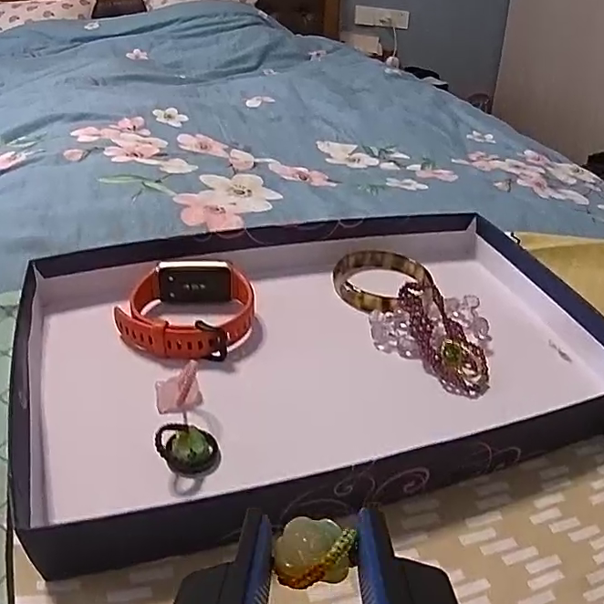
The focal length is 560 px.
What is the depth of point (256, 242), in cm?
32.9
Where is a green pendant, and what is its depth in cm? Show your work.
Position in the image: (305, 547)
Edges: (311, 587), (317, 519)
Span in the image = √((317 - 311)² + (587 - 519)²) = 68 px
Actual span ≈ 1.6 cm
Distance = focal length · actual span / span in the image = 560 · 1.6 / 68 = 13.2 cm
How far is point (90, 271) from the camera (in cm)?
29.8
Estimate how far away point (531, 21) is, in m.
2.008
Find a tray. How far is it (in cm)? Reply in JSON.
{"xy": [561, 422], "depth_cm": 22.9}
